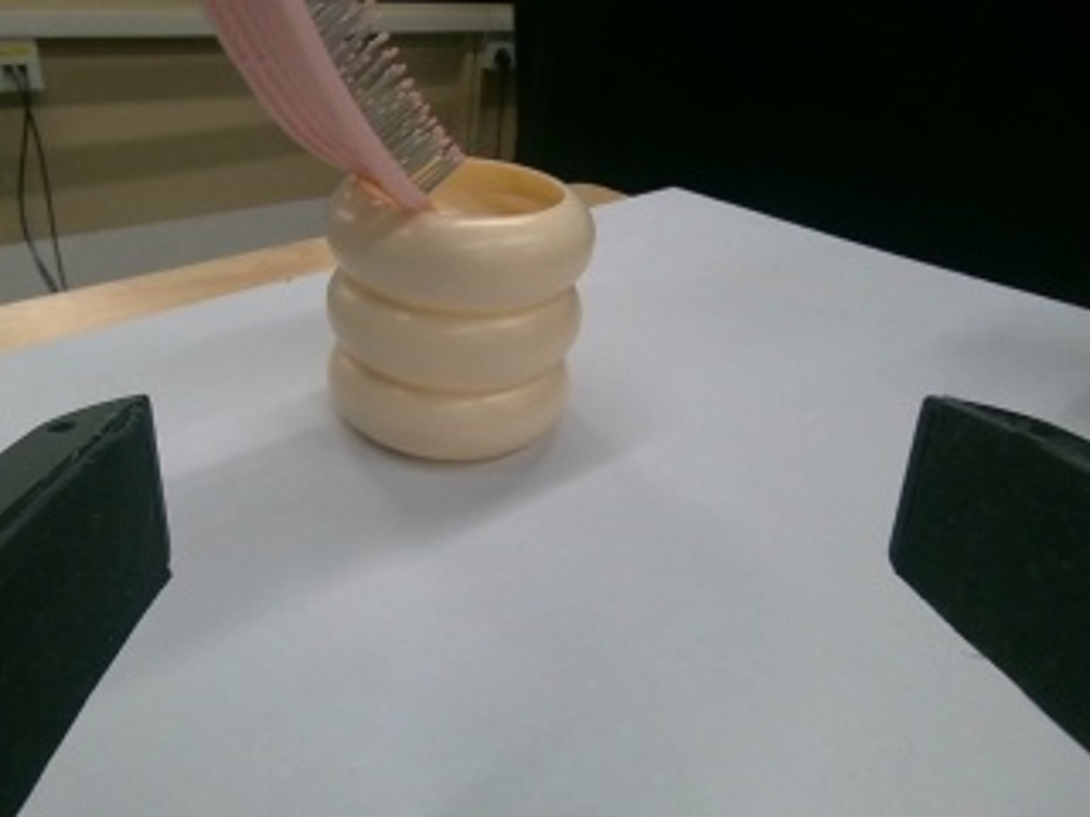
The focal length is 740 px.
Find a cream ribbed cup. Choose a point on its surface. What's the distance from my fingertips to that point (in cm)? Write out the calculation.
Where the fingertips would meet: at (512, 458), depth ~ 11.4 cm
Cream ribbed cup: at (451, 284), depth ~ 25.1 cm
Ahead = object depth - fingertip depth = 25.1 - 11.4 = 13.7 cm
Right of the fingertips ~ -0.9 cm
Down from the fingertips ~ -5.0 cm
Total distance = sqrt(ahead**2 + right**2 + down**2) = sqrt(13.7**2 + (-0.9)**2 + (-5.0)**2) = 14.6 cm
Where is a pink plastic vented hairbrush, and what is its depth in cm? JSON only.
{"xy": [311, 52], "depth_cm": 19.6}
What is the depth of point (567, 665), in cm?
21.9
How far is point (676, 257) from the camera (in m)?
0.511
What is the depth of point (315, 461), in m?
0.295
